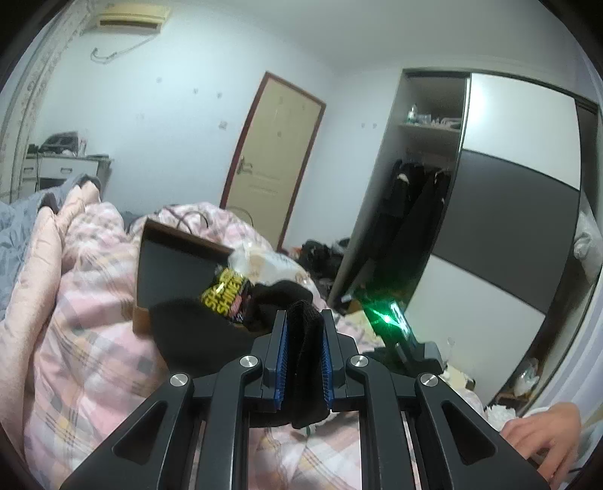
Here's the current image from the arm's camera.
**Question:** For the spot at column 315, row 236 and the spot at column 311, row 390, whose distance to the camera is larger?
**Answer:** the spot at column 315, row 236

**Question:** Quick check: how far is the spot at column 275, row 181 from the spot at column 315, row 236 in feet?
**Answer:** 2.4 ft

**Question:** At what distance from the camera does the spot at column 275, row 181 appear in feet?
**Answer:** 7.9 ft

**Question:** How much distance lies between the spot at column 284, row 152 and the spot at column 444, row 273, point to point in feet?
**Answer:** 6.6 ft

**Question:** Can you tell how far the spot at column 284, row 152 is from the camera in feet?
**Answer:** 7.6 ft

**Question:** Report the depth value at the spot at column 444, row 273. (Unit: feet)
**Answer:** 3.3 ft

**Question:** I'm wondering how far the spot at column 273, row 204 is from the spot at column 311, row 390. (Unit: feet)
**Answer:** 8.3 ft

